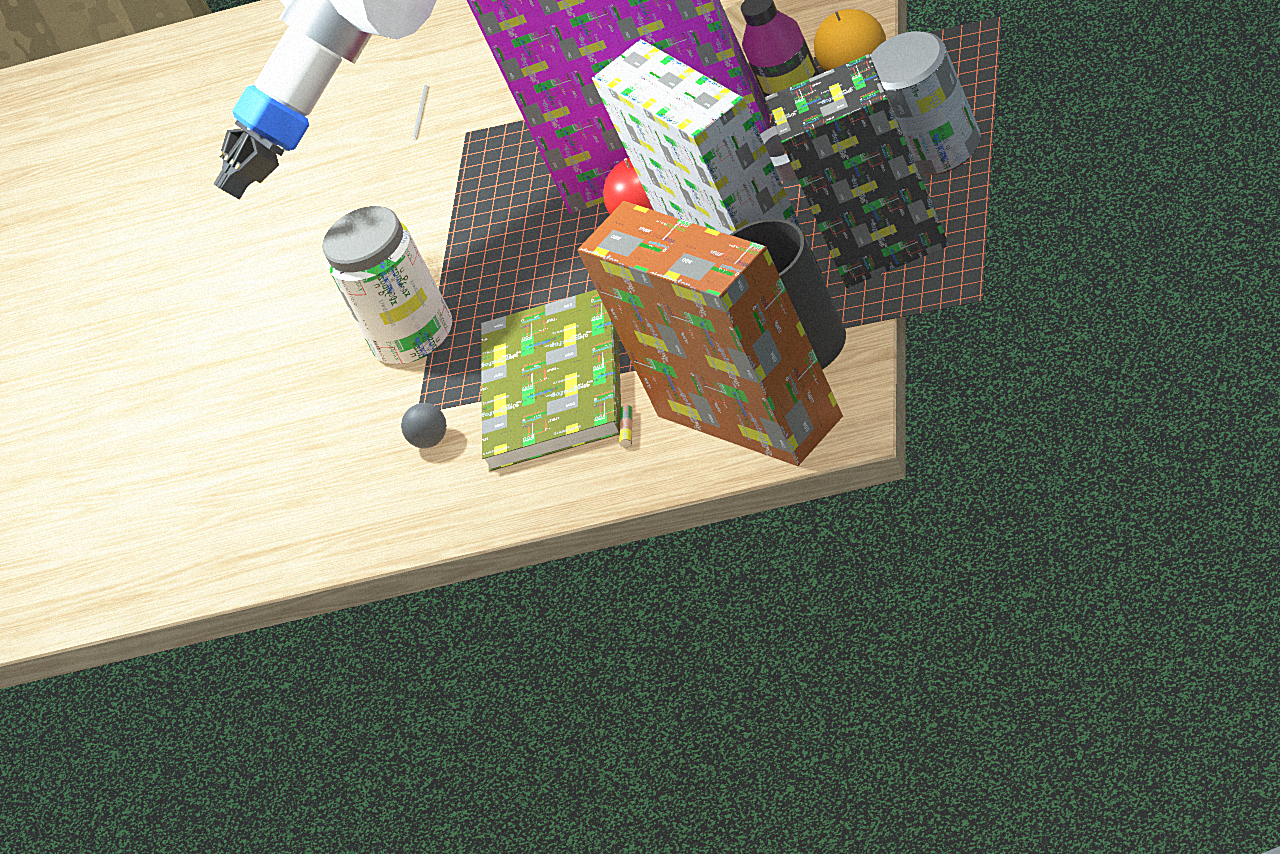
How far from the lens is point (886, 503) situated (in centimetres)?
572.8

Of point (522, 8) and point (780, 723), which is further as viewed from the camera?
point (780, 723)

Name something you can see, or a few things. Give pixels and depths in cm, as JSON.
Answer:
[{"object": "book", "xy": [549, 380], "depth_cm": 474.9}]

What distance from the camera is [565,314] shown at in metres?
4.806

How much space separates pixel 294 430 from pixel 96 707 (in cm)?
116.3

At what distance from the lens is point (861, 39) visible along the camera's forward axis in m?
4.884

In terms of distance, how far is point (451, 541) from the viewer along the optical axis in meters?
4.669

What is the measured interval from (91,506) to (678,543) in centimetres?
106.6

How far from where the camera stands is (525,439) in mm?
4704

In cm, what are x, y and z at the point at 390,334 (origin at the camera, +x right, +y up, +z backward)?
(-22.0, 8.2, -483.1)

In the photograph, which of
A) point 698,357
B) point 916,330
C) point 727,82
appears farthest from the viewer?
point 916,330

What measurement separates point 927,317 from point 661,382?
1.315 meters

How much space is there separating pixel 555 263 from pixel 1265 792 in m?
0.913

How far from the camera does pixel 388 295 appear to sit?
4.802m

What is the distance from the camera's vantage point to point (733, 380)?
14.913 feet

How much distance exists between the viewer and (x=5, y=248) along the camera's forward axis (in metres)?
5.199

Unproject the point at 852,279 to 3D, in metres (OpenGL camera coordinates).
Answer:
(0.183, 0.127, -4.718)

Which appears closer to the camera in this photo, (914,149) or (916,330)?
(914,149)
